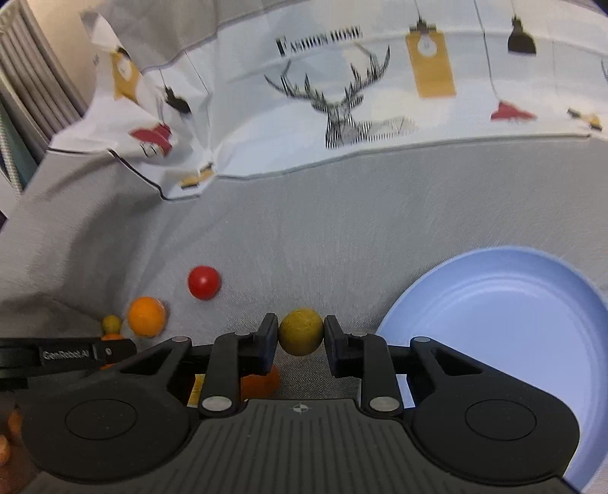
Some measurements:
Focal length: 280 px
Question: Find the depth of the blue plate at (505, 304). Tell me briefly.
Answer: Its depth is about 16.6 centimeters.

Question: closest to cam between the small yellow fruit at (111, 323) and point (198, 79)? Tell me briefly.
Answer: Looks like the small yellow fruit at (111, 323).

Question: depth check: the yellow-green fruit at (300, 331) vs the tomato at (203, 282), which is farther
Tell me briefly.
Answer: the tomato

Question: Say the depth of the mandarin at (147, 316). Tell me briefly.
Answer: It's 23.5 centimeters away.

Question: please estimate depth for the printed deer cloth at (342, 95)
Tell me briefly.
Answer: It's roughly 38.7 centimeters from the lens.

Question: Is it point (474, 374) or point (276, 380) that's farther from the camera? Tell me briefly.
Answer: The more distant is point (276, 380).

